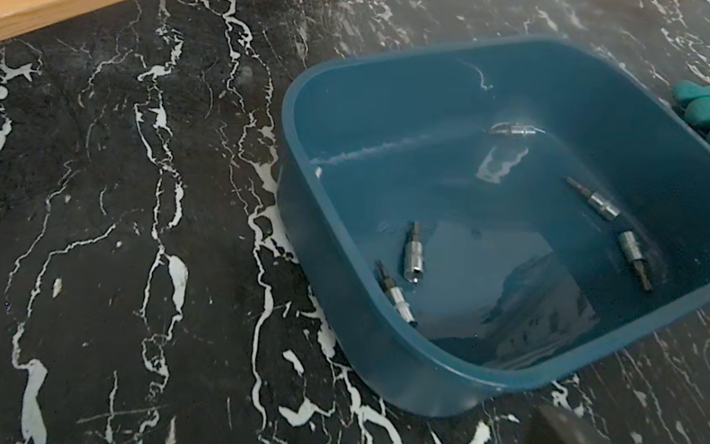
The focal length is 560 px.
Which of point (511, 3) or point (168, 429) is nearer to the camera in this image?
point (168, 429)

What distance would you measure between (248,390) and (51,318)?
8.9 centimetres

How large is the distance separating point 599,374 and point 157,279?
0.730 ft

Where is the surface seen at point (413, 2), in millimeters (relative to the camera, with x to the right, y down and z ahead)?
(49, -180, 476)

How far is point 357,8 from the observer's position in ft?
1.453

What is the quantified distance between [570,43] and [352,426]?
0.260 metres

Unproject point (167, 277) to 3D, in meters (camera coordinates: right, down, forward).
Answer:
(-0.090, 0.024, 0.259)

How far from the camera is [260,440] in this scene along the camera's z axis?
0.779 feet

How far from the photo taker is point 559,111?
1.298 ft

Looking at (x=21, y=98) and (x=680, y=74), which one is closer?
(x=21, y=98)

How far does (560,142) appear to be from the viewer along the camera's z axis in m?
0.404

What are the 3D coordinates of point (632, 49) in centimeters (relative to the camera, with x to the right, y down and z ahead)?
(25.1, -15.3, 54.0)

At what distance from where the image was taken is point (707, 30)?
0.616 m

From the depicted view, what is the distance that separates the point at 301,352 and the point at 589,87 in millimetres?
254

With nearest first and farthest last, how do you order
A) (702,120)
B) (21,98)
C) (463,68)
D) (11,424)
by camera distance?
(11,424) < (21,98) < (463,68) < (702,120)

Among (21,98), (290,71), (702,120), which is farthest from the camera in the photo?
(702,120)

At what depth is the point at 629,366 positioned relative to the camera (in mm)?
324

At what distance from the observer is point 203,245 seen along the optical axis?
0.276 metres

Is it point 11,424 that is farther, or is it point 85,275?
point 85,275

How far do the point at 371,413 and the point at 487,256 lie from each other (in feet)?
0.370

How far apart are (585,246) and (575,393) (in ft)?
0.295

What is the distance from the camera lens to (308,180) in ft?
0.768

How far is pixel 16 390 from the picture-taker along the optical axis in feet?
0.698
